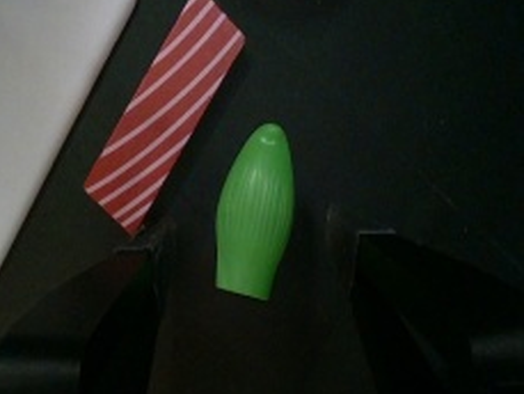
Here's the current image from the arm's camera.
The real-world width of the red-and-white striped block located at 170,108 is close to 26 mm.
